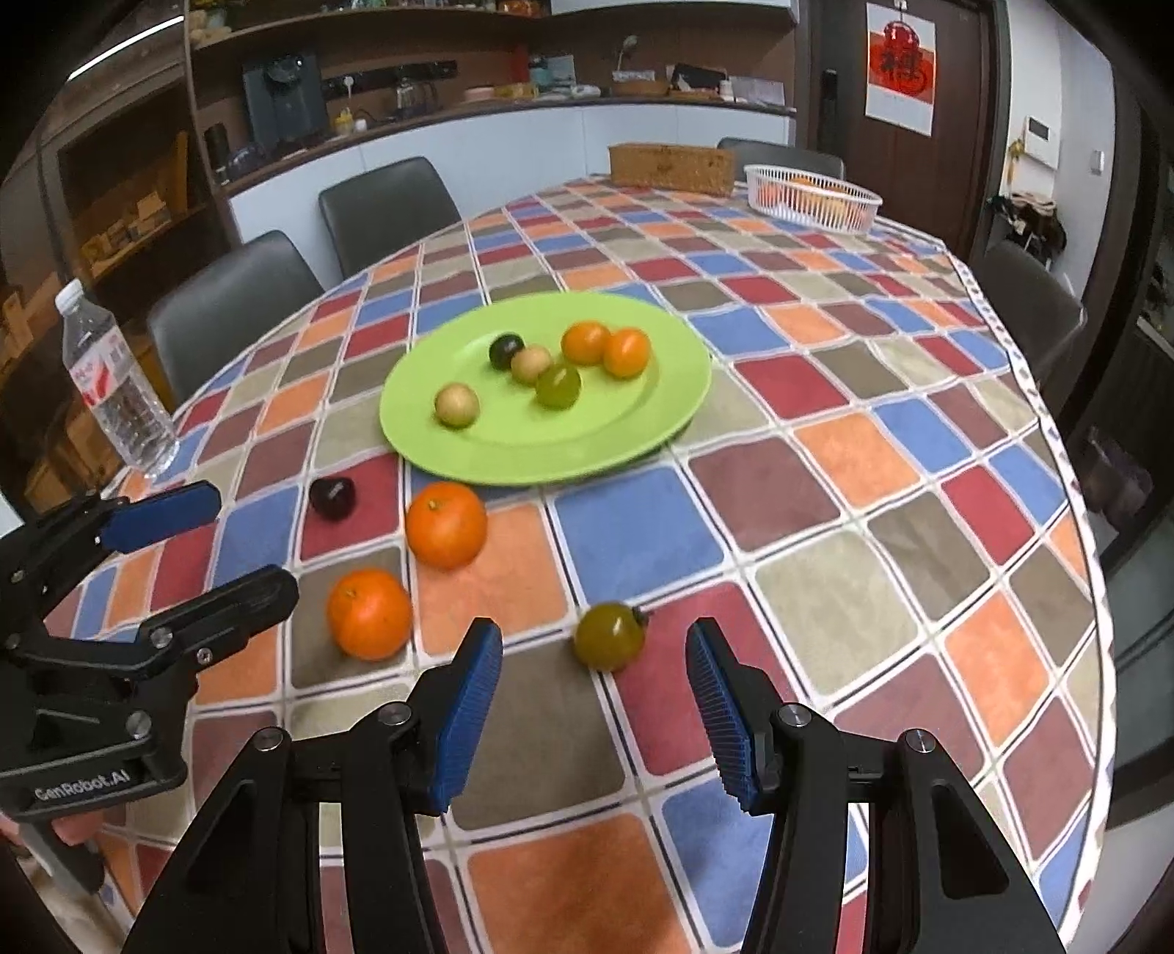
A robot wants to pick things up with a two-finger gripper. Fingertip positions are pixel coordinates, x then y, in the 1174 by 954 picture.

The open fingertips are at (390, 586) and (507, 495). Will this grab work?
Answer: No

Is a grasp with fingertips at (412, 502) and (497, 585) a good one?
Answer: Yes

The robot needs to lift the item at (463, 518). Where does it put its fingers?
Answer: [[398, 569], [508, 511]]

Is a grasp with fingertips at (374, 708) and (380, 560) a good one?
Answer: Yes

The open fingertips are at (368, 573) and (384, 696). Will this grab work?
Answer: Yes

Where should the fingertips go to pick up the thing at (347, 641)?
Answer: [[332, 642], [430, 602]]

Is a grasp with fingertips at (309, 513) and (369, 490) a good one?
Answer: Yes

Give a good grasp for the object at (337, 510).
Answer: [[324, 549], [349, 470]]

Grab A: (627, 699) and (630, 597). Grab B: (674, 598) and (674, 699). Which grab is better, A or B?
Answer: A

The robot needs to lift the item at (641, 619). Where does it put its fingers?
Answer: [[550, 649], [674, 640]]

